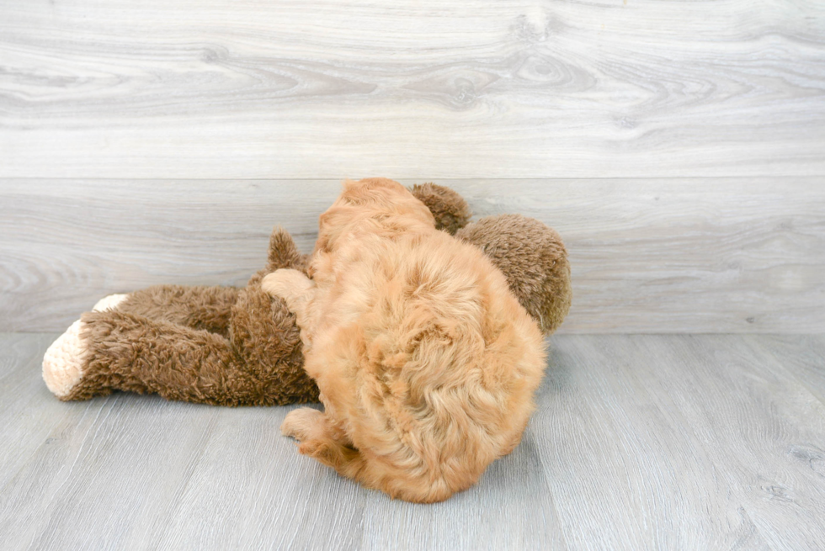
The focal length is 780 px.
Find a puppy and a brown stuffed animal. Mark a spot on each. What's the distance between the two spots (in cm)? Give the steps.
Puppy: at (407, 347), depth ≈ 55.2 cm
Brown stuffed animal: at (262, 322), depth ≈ 69.6 cm
Difference in the image plane ≈ 13.1 cm
Depth difference = 69.6 - 55.2 = 14.4 cm
Distance = √(difference in the image plane² + depth difference²) = √(13.1² + 14.4²) = 19.5 cm
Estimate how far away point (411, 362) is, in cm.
55.0
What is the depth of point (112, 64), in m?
0.761
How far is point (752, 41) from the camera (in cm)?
76.5
